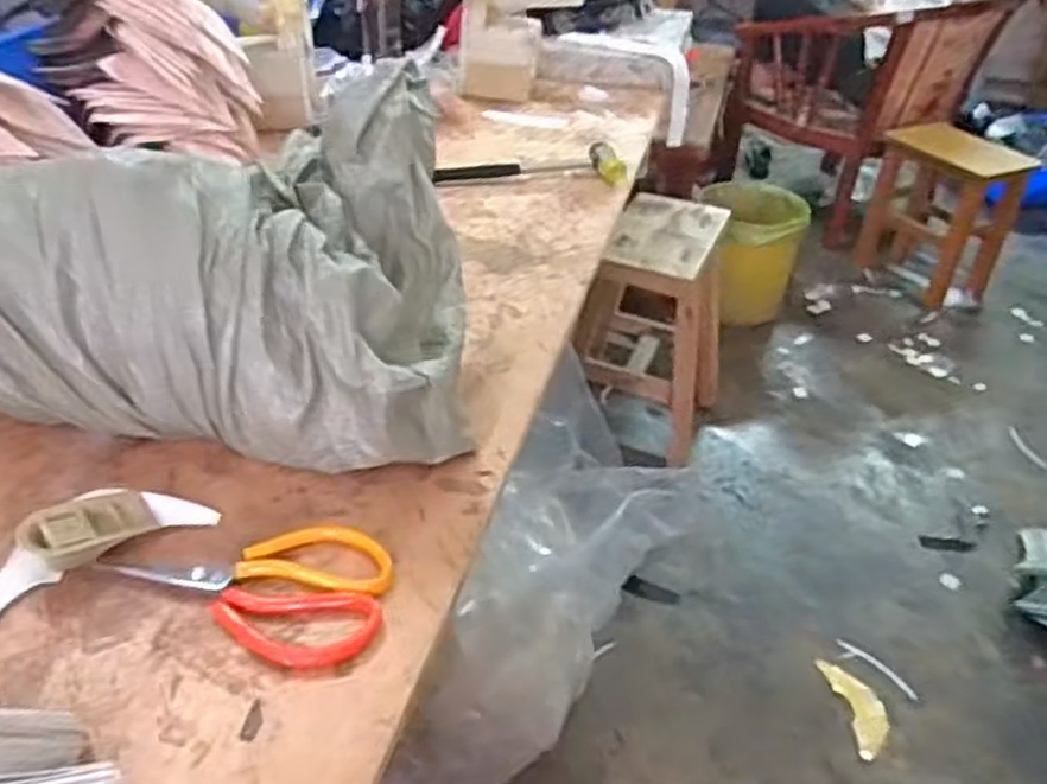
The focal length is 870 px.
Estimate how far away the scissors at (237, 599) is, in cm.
56.6
